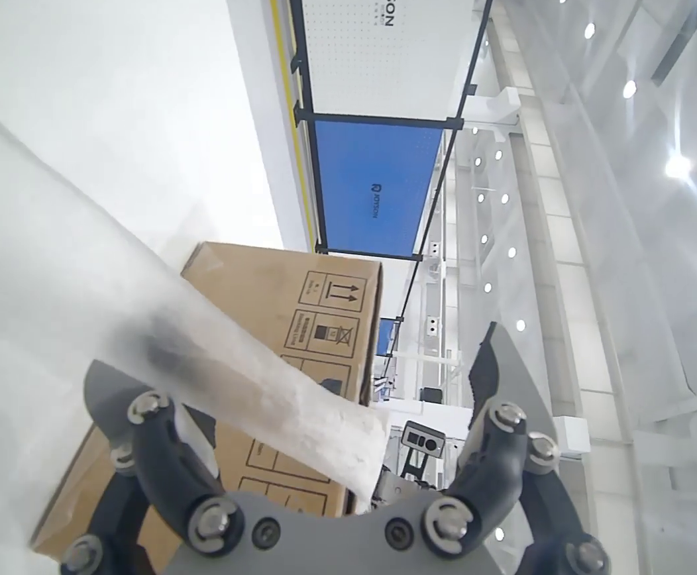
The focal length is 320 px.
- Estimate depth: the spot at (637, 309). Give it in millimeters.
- roughly 4371 mm
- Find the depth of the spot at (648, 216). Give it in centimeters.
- roughly 435.8 cm
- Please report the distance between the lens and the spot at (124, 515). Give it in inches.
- roughly 2.6 in
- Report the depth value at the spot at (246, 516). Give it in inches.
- roughly 2.3 in
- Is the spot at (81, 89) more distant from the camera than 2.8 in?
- yes
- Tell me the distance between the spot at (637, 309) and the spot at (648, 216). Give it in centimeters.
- roughly 128.1 cm
